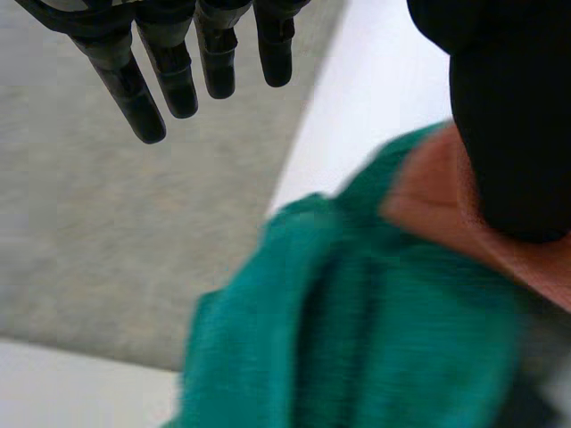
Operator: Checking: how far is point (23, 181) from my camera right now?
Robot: Roughly 467 millimetres from the viewpoint.
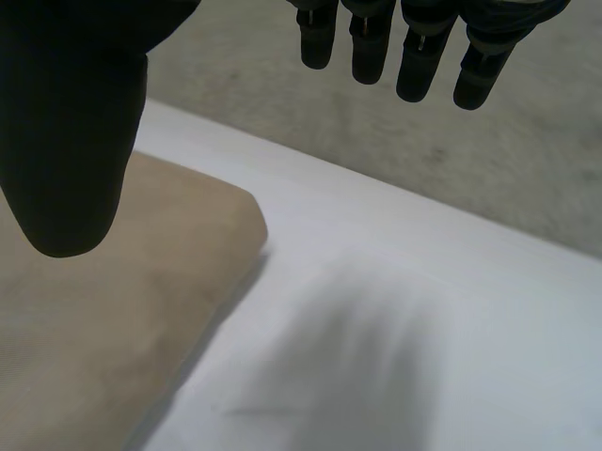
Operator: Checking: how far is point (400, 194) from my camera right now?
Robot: Roughly 599 millimetres from the viewpoint.
